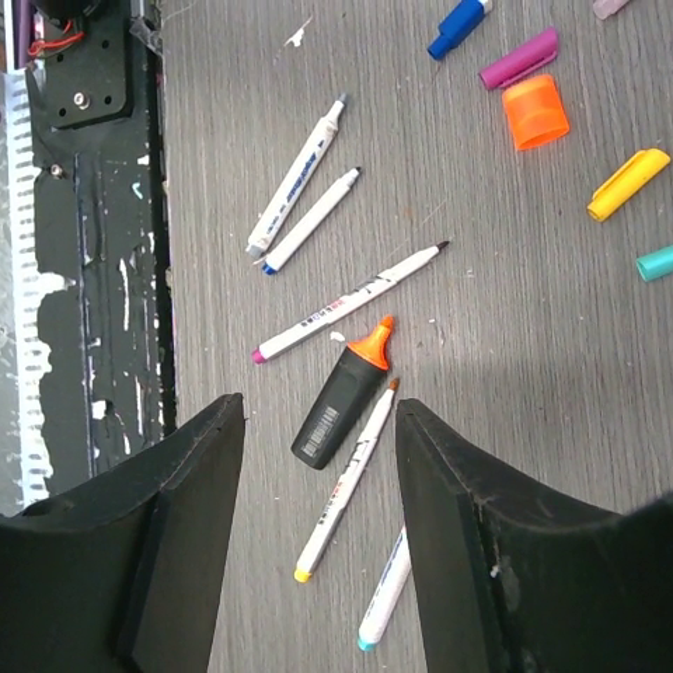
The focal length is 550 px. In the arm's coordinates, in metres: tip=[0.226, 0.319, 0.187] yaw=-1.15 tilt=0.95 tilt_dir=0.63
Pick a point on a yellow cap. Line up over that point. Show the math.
Yellow cap: pixel (647, 161)
Spot straight below the gripper: (409, 388)
Offset right in the picture ≈ 0.121 m
Offset up in the picture ≈ 0.112 m
Picture right, in the arm's axes = (cos(yaw), sin(yaw)) = (cos(-1.15), sin(-1.15)) = (0.408, -0.913)
Picture up, in the arm's axes = (-sin(yaw), cos(yaw)) = (0.913, 0.408)
Move = offset right × picture right + offset up × picture up = 0.121 × (0.408, -0.913) + 0.112 × (0.913, 0.408) = (0.152, -0.065) m
New position = tip + move = (0.226, 0.319) + (0.152, -0.065) = (0.378, 0.254) m
Length of the move = √(0.152² + (-0.065)²) = 0.165 m
Lined up before moving (within 0.02 m)? 0.165 ≥ 0.02, so no
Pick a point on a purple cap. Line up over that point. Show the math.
Purple cap: pixel (537, 52)
Spot straight below the gripper: (409, 388)
Offset right in the picture ≈ 0.073 m
Offset up in the picture ≈ 0.177 m
Picture right, in the arm's axes = (cos(yaw), sin(yaw)) = (cos(-1.15), sin(-1.15)) = (0.408, -0.913)
Picture up, in the arm's axes = (-sin(yaw), cos(yaw)) = (0.913, 0.408)
Move = offset right × picture right + offset up × picture up = 0.073 × (0.408, -0.913) + 0.177 × (0.913, 0.408) = (0.191, 0.006) m
New position = tip + move = (0.226, 0.319) + (0.191, 0.006) = (0.417, 0.325) m
Length of the move = √(0.191² + 0.006²) = 0.191 m
Lined up before moving (within 0.02 m)? 0.191 ≥ 0.02, so no
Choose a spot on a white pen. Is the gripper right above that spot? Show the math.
White pen: pixel (325, 129)
Spot straight below the gripper: (409, 388)
Offset right in the picture ≈ -0.046 m
Offset up in the picture ≈ 0.153 m
Picture right, in the arm's axes = (cos(yaw), sin(yaw)) = (cos(-1.15), sin(-1.15)) = (0.408, -0.913)
Picture up, in the arm's axes = (-sin(yaw), cos(yaw)) = (0.913, 0.408)
Move = offset right × picture right + offset up × picture up = -0.046 × (0.408, -0.913) + 0.153 × (0.913, 0.408) = (0.121, 0.104) m
New position = tip + move = (0.226, 0.319) + (0.121, 0.104) = (0.347, 0.423) m
Length of the move = √(0.121² + 0.104²) = 0.160 m
Lined up (within 0.02 m)? 0.160 ≥ 0.02, so no
